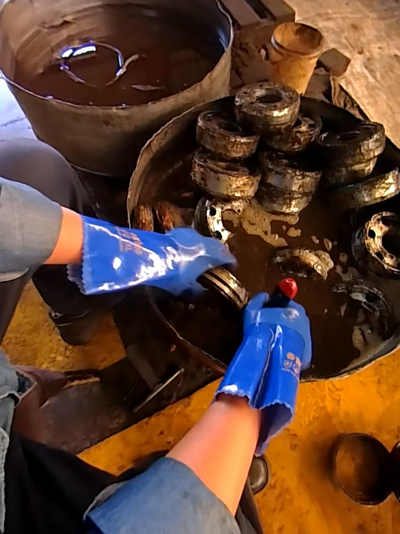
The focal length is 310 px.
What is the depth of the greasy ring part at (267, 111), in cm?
59.1
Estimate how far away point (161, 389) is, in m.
0.718
